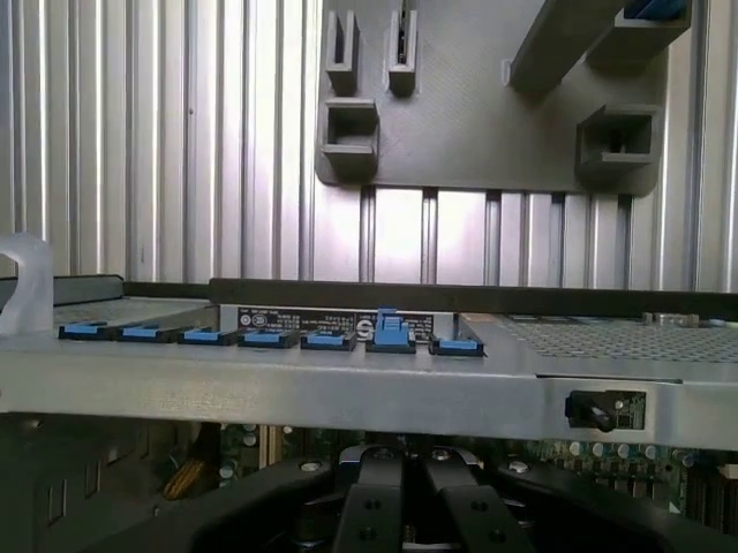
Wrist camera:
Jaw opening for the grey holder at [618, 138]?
Around 4.3cm across.
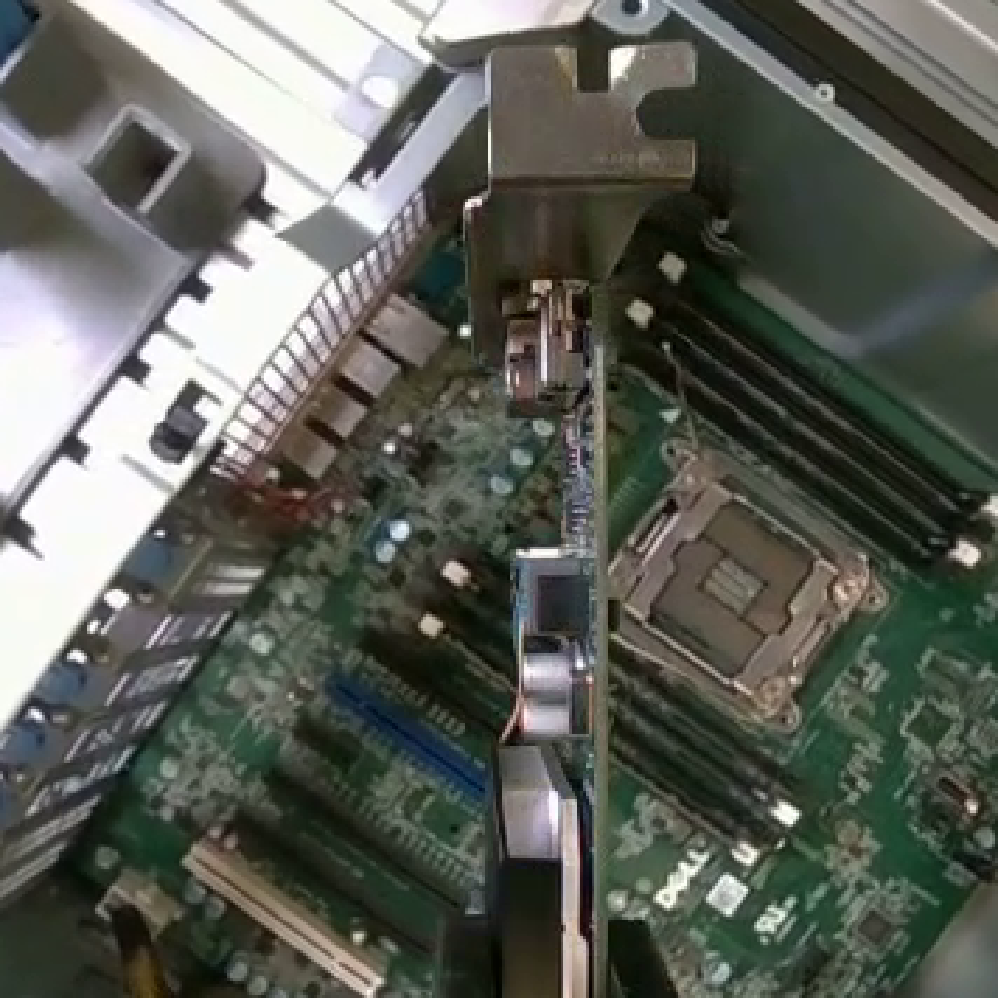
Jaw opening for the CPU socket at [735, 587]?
Around 8.1cm across.
